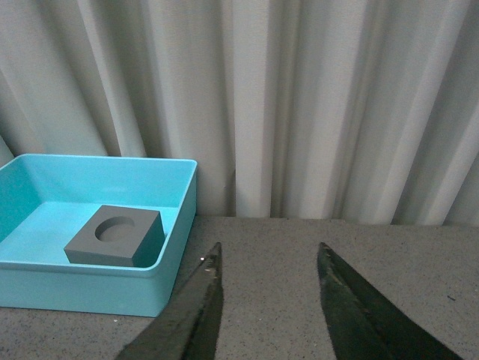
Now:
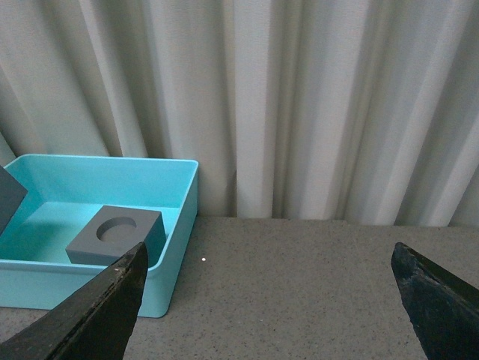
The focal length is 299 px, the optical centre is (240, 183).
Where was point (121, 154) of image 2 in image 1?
[120, 154]
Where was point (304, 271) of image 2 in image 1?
[302, 270]
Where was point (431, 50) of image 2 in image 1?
[428, 50]
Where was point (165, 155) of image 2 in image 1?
[164, 155]
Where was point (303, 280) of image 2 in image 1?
[302, 279]
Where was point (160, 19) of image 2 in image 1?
[158, 19]
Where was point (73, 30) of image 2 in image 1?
[71, 30]
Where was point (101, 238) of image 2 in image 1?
[100, 237]
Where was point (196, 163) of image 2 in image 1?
[195, 162]
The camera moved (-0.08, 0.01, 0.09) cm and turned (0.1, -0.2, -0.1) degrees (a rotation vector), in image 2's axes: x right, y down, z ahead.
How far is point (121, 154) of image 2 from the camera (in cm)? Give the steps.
Same point in image 1: (120, 154)
Lens distortion: small
With the camera's turn undone = (120, 154) rotated by (-0.1, 0.2, 0.1) degrees = (121, 154)
Disparity in x = 121 - 121 = 0 px, too small to triangulate
Depth by eye ~ 53.1 cm
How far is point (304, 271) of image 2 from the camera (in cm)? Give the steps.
Same point in image 1: (302, 270)
Lens distortion: small
With the camera's turn undone = (302, 270) rotated by (-0.1, 0.2, 0.1) degrees = (303, 271)
Disparity in x = 303 - 304 = -1 px, too small to triangulate
Depth by eye ~ 44.1 cm
